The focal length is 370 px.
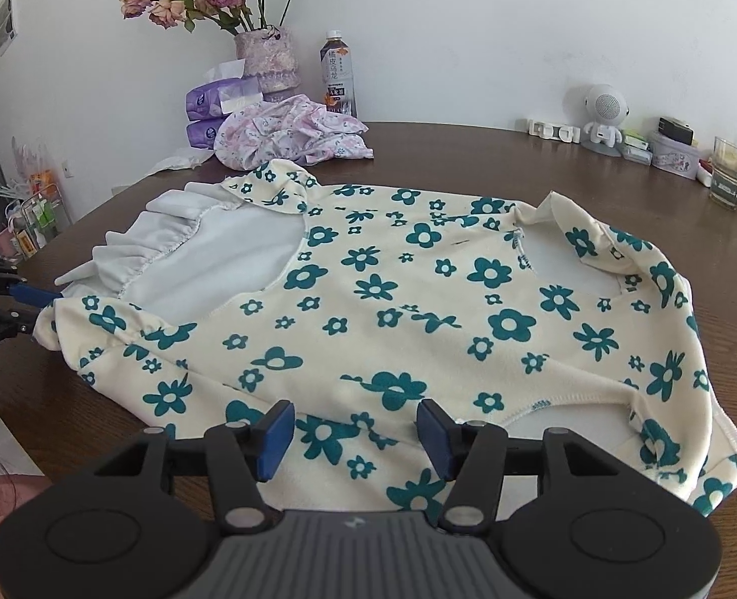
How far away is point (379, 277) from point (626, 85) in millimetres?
689

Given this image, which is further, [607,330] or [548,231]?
[548,231]

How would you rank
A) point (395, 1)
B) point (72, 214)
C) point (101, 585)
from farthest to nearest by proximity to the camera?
point (72, 214)
point (395, 1)
point (101, 585)

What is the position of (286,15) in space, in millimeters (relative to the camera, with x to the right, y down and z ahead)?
(-174, -631, 641)

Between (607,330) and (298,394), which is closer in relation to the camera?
(298,394)

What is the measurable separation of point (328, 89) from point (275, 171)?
42.0cm

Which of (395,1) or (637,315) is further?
(395,1)

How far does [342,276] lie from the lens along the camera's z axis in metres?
0.267

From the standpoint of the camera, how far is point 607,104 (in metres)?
0.507

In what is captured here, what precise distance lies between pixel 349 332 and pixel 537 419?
11.7 cm

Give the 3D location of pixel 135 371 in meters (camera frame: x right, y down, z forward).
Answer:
(-0.145, 0.044, 0.199)

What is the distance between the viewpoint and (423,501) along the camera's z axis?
135 mm

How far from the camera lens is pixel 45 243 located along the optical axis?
132.6cm

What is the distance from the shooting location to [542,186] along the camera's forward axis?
0.412m

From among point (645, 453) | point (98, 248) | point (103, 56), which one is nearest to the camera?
point (645, 453)

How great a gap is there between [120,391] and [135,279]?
0.140 metres

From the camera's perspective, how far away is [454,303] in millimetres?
237

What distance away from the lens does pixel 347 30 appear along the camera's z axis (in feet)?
2.107

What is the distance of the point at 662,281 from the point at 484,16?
2.083 feet

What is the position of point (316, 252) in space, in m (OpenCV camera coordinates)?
(-0.042, -0.038, 0.297)

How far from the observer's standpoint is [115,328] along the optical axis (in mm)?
214

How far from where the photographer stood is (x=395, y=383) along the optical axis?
0.623 ft

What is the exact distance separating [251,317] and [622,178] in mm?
547
